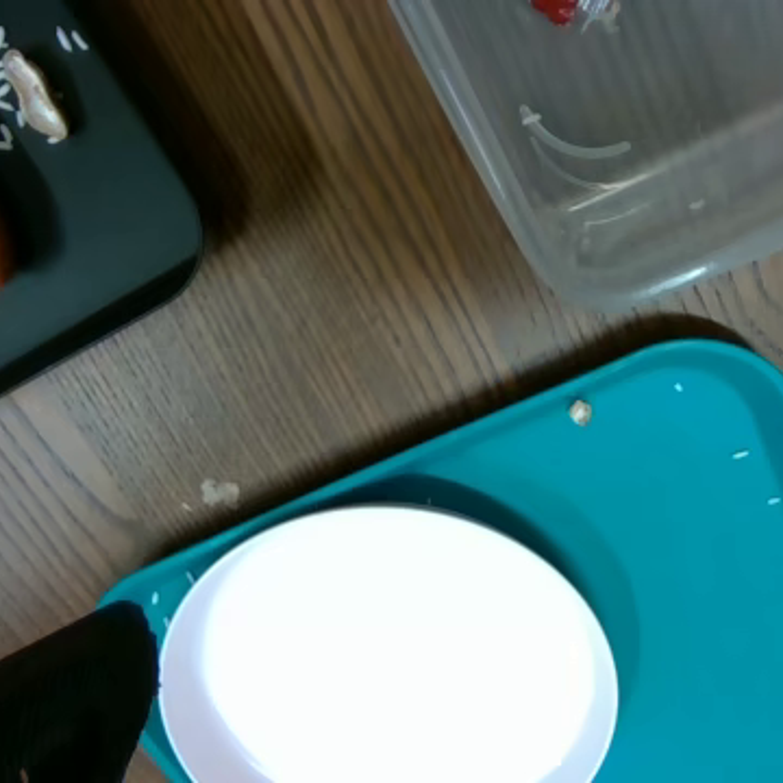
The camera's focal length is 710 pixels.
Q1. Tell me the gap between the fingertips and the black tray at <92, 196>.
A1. It's 22.3 cm.

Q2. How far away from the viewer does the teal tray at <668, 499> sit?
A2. 28.3 cm from the camera.

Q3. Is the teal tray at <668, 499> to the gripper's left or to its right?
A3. Hmm, right.

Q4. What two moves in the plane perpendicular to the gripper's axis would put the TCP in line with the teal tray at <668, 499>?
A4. Go 7.0 cm right and 9.0 cm down.

